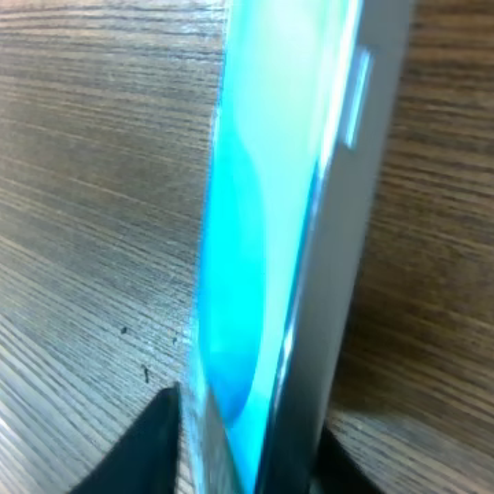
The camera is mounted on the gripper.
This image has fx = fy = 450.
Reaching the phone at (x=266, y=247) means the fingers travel 0.3 inches to the right, 1.5 inches up and 0.1 inches forward.
